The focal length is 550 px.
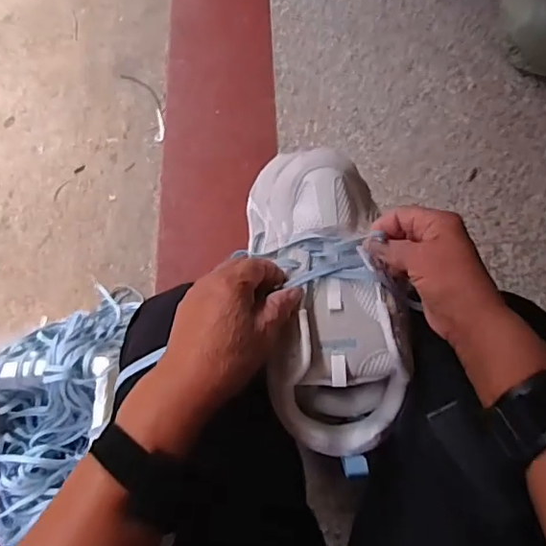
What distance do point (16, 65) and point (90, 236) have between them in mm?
466

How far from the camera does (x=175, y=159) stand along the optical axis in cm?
98.7

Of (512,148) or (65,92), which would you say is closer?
(512,148)

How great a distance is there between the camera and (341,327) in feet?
1.425

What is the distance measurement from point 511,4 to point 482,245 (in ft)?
1.495

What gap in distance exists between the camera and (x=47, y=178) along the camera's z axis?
103.8cm

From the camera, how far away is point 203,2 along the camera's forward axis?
107.0 centimetres

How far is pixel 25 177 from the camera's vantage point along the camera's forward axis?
3.434 feet

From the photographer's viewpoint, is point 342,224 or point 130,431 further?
point 342,224

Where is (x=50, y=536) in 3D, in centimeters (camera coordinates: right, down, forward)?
(-12.0, 13.8, 32.5)

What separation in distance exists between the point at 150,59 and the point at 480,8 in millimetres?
694

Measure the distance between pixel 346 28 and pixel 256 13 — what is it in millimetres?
192

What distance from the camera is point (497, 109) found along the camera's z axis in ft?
3.233

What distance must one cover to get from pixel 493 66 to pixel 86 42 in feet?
2.786

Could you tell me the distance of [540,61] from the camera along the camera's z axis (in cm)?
95.9

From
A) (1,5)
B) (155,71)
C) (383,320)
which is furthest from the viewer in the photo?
(1,5)

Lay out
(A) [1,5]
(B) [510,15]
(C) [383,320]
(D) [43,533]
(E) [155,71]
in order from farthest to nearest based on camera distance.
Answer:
(A) [1,5] → (E) [155,71] → (B) [510,15] → (C) [383,320] → (D) [43,533]

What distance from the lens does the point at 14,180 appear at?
104.9 cm

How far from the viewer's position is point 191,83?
40.09 inches

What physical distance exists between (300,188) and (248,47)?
0.692m

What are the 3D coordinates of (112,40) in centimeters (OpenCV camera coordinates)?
(-34.7, -50.2, 110.7)

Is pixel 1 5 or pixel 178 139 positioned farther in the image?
pixel 1 5

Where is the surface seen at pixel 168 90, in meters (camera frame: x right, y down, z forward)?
(-0.205, -0.358, 1.019)
